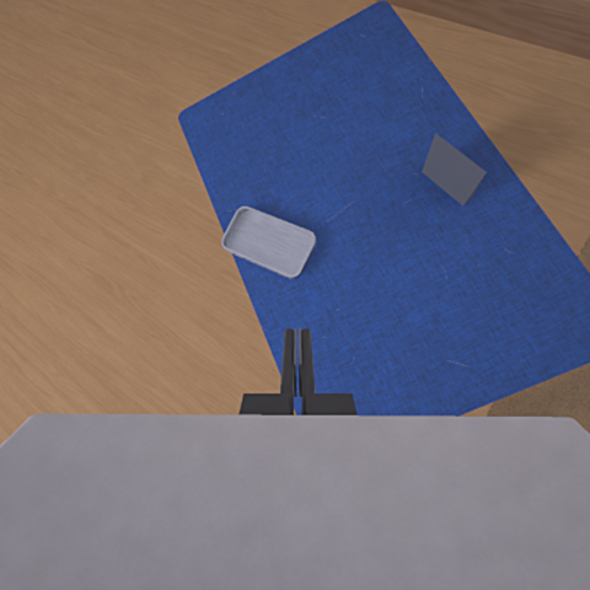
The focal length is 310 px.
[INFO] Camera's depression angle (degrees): 74
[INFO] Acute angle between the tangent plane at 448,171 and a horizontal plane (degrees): 90
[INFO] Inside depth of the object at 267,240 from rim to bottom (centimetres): 1.0
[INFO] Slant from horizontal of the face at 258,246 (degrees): 0
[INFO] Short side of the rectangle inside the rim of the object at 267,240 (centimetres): 6.0
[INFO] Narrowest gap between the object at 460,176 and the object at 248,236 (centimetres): 15.6
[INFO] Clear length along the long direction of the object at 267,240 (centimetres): 11.3
